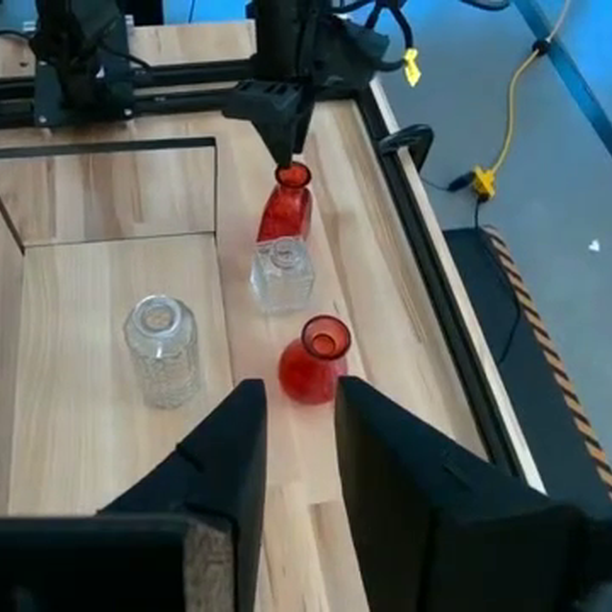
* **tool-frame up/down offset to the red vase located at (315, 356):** down: 150mm
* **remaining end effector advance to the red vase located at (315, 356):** 331mm
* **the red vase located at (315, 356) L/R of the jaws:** right
